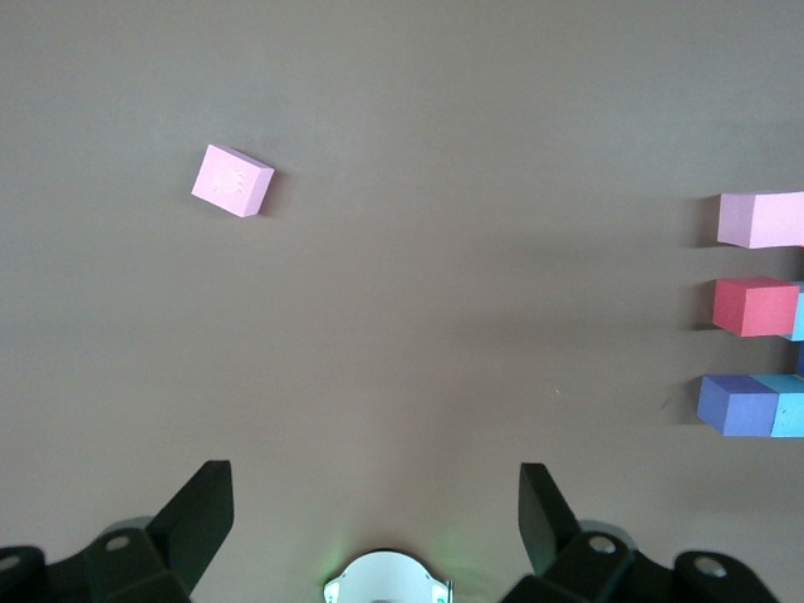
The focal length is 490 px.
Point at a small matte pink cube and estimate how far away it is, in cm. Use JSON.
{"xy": [233, 181], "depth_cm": 54.2}
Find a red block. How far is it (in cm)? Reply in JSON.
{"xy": [755, 307], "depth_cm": 57.6}
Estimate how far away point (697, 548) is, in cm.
72.7
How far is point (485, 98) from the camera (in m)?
0.573
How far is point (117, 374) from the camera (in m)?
0.665
